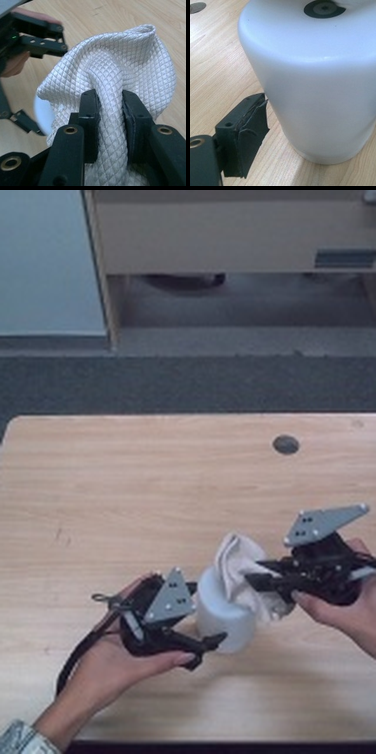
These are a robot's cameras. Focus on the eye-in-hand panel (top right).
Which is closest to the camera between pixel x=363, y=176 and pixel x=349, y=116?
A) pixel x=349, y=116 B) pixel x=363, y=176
A
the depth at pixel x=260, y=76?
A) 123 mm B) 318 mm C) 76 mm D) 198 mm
C
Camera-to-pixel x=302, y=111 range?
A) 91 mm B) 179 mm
A
